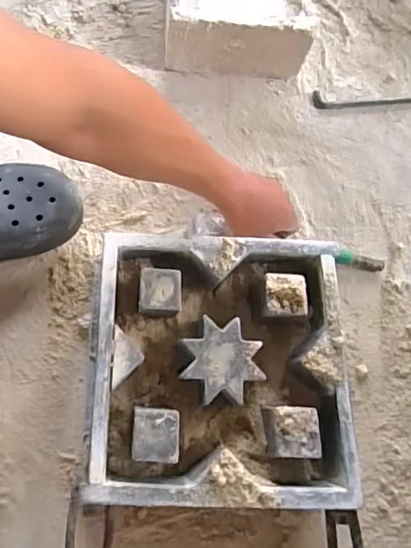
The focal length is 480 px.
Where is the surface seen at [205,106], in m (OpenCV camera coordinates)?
(0.000, -0.240, 0.659)

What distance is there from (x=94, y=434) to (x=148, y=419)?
0.154 feet

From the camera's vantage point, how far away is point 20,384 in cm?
54.7

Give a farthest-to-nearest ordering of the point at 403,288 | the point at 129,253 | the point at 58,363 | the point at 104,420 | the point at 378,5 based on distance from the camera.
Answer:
the point at 378,5 > the point at 403,288 > the point at 58,363 > the point at 129,253 > the point at 104,420

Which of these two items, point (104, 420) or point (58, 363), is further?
point (58, 363)

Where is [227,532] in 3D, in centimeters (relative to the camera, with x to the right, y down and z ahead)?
(1.7, 25.5, 55.1)

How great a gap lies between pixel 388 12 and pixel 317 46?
155 mm

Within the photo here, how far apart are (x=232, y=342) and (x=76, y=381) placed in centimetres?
20.1

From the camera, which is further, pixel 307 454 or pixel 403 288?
pixel 403 288

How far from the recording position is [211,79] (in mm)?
679

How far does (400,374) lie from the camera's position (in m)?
0.617

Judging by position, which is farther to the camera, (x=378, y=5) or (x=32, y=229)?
(x=378, y=5)

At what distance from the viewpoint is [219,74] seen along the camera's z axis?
2.241 ft

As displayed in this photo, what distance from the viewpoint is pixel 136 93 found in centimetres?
31.2

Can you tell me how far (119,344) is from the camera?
0.446m

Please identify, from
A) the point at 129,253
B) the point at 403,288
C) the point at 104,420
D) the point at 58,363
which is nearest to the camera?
the point at 104,420

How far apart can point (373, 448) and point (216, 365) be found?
24.5 cm

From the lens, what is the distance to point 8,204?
514mm

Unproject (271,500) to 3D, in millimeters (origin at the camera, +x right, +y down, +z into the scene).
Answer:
(49, 177, 437)

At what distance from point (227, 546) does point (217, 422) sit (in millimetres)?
145

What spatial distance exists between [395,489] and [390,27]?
65.0cm

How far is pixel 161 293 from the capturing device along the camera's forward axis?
46.3cm

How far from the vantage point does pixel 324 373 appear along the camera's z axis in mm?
468
